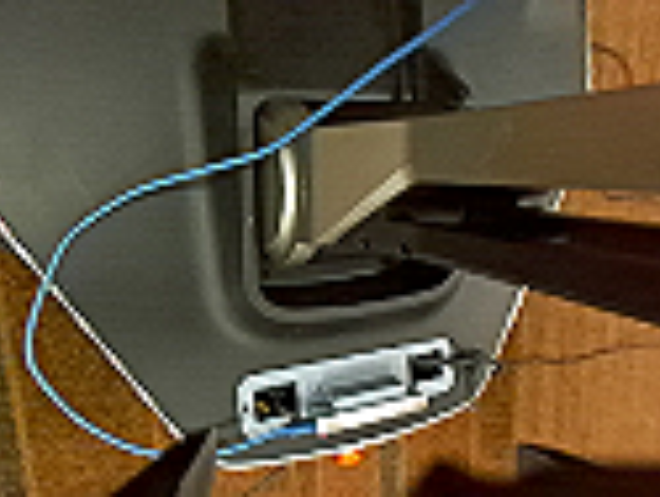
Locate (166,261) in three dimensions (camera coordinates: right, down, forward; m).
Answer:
(-0.133, 0.011, 0.376)

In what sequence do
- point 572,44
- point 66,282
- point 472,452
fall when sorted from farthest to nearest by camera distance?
point 472,452
point 572,44
point 66,282

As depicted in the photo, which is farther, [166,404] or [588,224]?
[166,404]

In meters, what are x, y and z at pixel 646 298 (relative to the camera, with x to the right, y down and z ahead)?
(0.097, 0.015, 0.157)

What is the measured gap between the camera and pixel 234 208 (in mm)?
382

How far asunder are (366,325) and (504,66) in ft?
0.997

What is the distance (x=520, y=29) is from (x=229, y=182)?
1.176 ft

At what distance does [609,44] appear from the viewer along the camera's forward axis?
39.58 inches

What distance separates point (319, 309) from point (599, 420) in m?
1.165

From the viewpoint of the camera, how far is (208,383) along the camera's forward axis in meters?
0.403

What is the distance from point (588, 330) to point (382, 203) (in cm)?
112.0

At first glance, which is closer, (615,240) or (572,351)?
(615,240)

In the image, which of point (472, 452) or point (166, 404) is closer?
point (166, 404)

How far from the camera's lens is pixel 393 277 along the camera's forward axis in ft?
1.557

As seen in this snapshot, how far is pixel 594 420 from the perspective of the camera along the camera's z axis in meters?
1.257

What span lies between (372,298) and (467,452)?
80.8 cm

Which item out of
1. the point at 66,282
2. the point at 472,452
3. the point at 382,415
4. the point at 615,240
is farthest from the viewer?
the point at 472,452

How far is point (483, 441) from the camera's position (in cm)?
111.6

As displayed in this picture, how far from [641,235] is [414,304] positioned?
0.267 meters

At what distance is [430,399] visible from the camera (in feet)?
1.601

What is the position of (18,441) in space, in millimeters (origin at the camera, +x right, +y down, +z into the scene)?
(-443, 275, 642)

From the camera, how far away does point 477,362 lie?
512 millimetres

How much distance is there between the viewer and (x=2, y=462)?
0.635 meters
